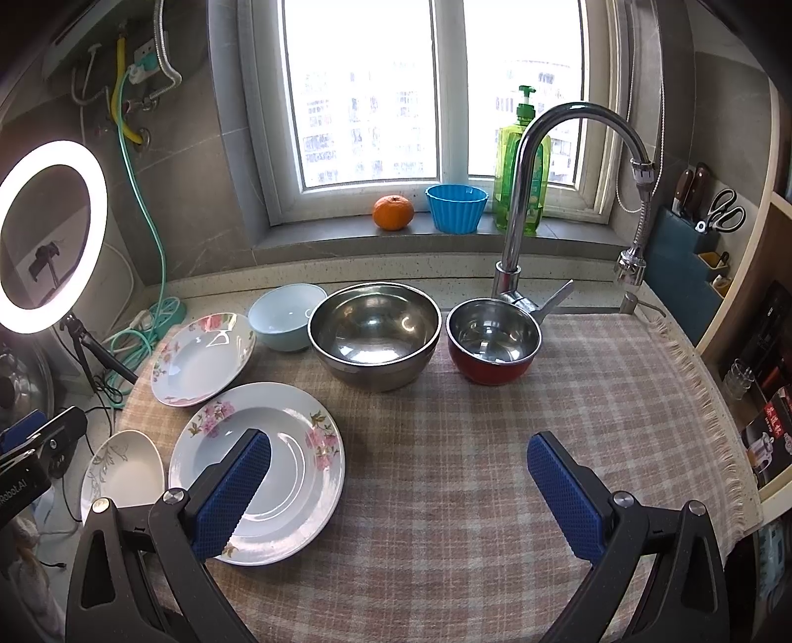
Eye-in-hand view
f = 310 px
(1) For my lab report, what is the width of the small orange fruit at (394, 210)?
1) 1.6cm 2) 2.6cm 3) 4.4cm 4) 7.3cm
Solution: 4) 7.3cm
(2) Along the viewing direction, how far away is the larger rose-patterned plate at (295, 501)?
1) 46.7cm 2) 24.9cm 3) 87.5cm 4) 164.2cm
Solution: 2) 24.9cm
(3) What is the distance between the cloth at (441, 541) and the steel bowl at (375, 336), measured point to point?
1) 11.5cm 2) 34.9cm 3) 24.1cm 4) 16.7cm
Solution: 3) 24.1cm
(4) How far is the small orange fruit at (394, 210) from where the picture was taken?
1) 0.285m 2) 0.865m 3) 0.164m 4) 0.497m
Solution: 4) 0.497m
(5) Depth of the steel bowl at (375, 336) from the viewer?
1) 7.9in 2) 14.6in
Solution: 2) 14.6in
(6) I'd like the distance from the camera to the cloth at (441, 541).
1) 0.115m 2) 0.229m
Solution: 2) 0.229m
